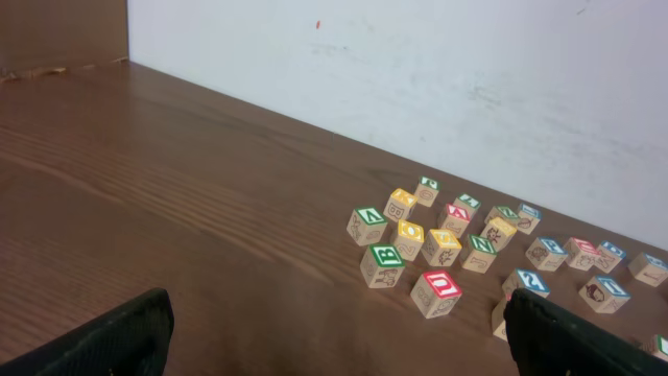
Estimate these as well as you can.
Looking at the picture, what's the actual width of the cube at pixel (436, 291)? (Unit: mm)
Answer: 42 mm
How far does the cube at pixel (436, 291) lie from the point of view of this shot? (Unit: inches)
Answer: 12.1 in
